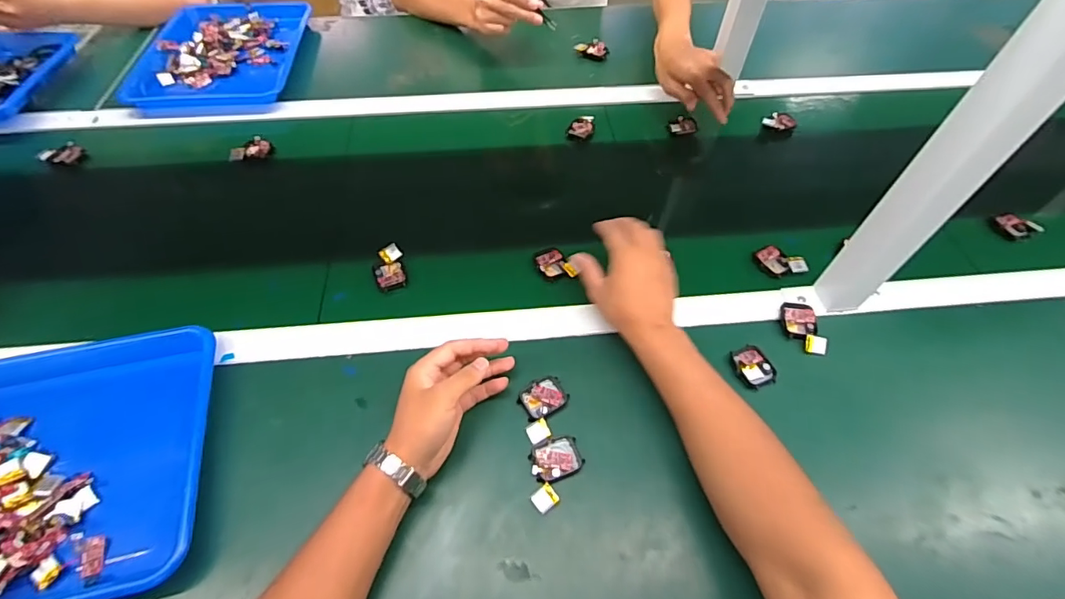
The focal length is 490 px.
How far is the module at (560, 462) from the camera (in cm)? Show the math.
Opposite edges: (530, 469), (578, 450)
Real size ≈ 4.9 cm
Size in the image = √((578 - 530)² + (469 - 450)²) = 52 px
Distance from the camera = focal length × real size / size in the image = 490 × 4.9 / 52 = 46.2 cm
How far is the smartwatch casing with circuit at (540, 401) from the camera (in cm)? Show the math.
Opposite edges: (524, 409), (561, 386)
Real size ≈ 4.5 cm
Size in the image = √((561 - 524)² + (409 - 386)²) = 44 px
Distance from the camera = focal length × real size / size in the image = 490 × 4.5 / 44 = 50.1 cm
